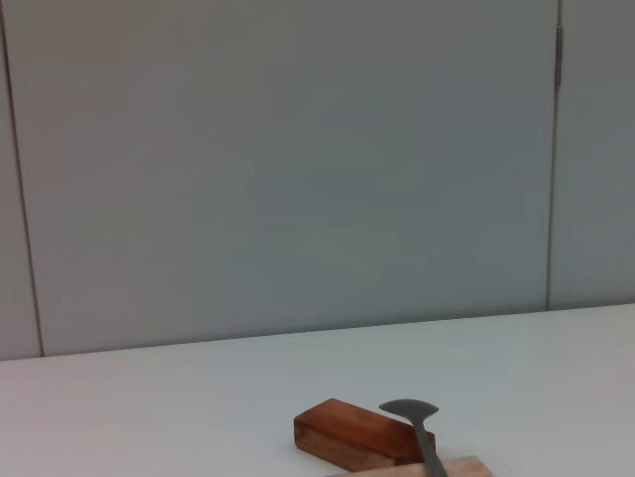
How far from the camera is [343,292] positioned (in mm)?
471

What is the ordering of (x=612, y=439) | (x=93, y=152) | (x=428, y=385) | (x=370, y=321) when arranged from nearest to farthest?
(x=612, y=439) < (x=428, y=385) < (x=93, y=152) < (x=370, y=321)

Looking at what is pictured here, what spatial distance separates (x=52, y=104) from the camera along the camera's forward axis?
0.411 m

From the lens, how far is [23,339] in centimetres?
43.5

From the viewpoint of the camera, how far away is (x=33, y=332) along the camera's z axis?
0.435 m

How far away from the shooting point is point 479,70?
0.457m

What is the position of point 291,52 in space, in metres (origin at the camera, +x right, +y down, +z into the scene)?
(-0.014, -0.134, 0.430)

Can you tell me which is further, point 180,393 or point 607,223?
point 607,223

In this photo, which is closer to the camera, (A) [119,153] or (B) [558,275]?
(A) [119,153]

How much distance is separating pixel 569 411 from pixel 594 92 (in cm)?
27.3

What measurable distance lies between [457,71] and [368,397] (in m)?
0.253

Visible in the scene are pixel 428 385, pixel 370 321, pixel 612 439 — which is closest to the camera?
pixel 612 439

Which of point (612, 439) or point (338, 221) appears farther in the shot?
point (338, 221)

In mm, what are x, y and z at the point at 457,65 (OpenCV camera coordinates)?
(109, -131, 453)

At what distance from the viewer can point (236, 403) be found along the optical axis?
347 mm

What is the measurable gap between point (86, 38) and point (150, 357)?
0.221 metres

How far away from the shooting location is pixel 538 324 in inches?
18.29

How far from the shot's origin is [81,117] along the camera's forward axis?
0.415 metres

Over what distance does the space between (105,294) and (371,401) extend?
0.213 meters

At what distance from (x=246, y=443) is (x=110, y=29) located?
0.283 metres

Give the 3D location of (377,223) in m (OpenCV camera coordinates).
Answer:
(0.051, -0.014, 0.465)

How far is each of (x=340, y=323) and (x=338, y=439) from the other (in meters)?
0.210

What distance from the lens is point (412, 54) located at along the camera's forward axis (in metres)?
0.445
